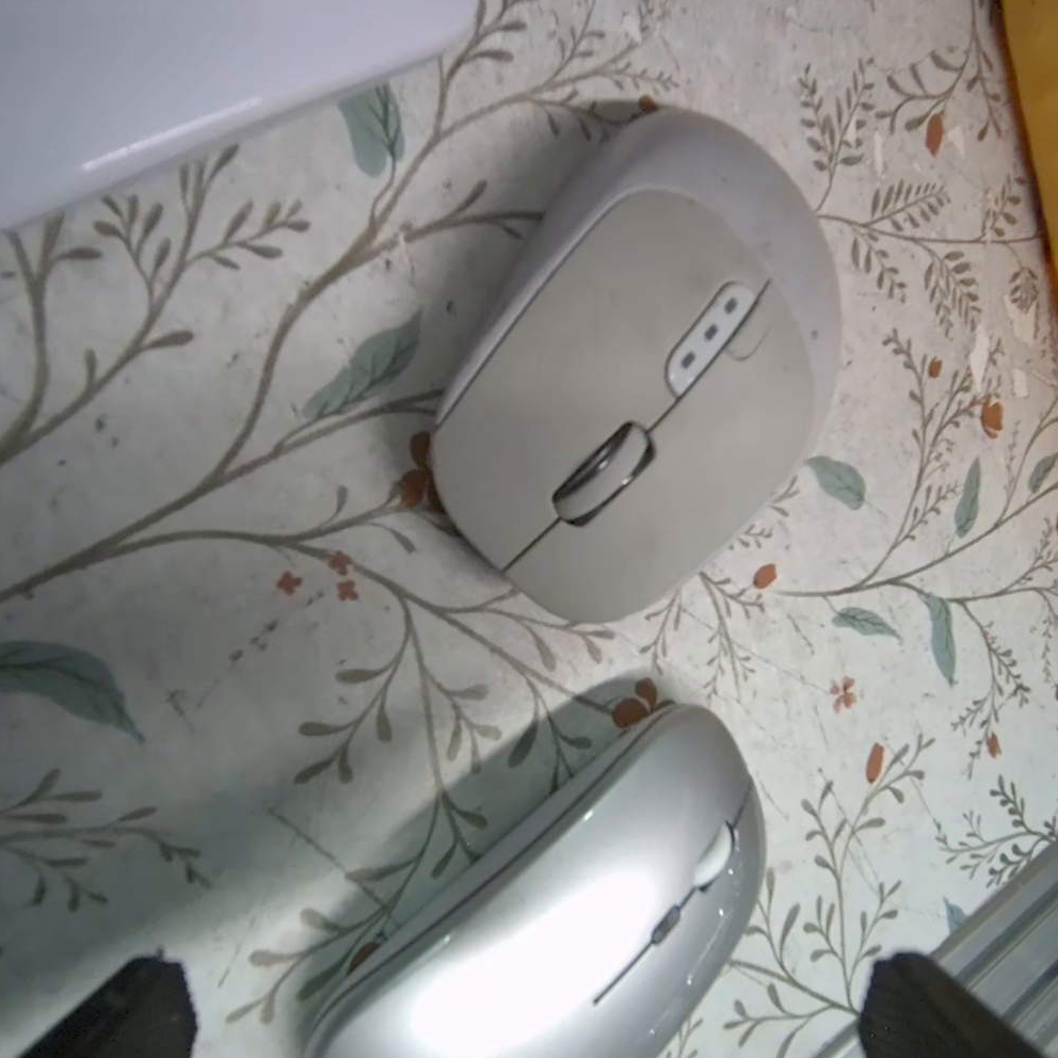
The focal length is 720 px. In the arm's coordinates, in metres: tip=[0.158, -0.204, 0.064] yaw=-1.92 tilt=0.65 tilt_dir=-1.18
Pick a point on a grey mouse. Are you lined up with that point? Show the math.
Grey mouse: pixel (508, 1014)
Going straight down, the gripper lands at: (389, 847)
Gap right in the image ≈ 0.016 m
Gap up in the image ≈ -0.025 m
Image right, in the arm's axes = (cos(yaw), sin(yaw)) = (cos(-1.92), sin(-1.92)) = (-0.342, -0.940)
Image up, in the arm's axes = (-sin(yaw), cos(yaw)) = (0.940, -0.342)
Move = gap right × image right + gap up × image up = 0.016 × (-0.342, -0.940) + (-0.025) × (0.940, -0.342) = (-0.029, -0.006) m
Goal = tip + move = (0.158, -0.204) + (-0.029, -0.006) = (0.129, -0.210) m
Length of the move = √((-0.029)² + (-0.006)²) = 0.030 m
Lined up (within 0.02 m)? 0.030 ≥ 0.02, so no
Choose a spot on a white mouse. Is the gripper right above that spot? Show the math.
White mouse: pixel (636, 405)
Going straight down, the gripper lands at: (389, 847)
Gap right in the image ≈ 0.032 m
Gap up in the image ≈ 0.076 m
Image right, in the arm's axes = (cos(yaw), sin(yaw)) = (cos(-1.92), sin(-1.92)) = (-0.342, -0.940)
Image up, in the arm's axes = (-sin(yaw), cos(yaw)) = (0.940, -0.342)
Move = gap right × image right + gap up × image up = 0.032 × (-0.342, -0.940) + 0.076 × (0.940, -0.342) = (0.060, -0.056) m
Goal = tip + move = (0.158, -0.204) + (0.060, -0.056) = (0.218, -0.260) m
Length of the move = √(0.060² + (-0.056)²) = 0.082 m
Lined up (within 0.02 m)? 0.082 ≥ 0.02, so no
